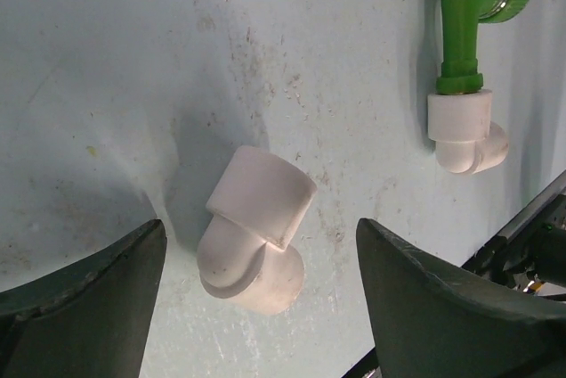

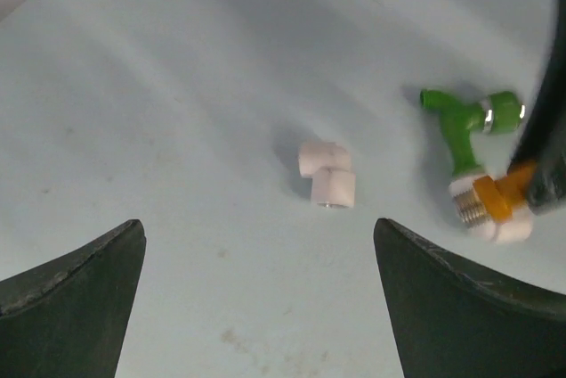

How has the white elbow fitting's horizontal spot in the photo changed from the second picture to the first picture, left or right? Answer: right
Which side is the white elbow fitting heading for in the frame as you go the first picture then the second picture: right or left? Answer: left
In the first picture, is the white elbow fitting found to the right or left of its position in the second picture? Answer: right
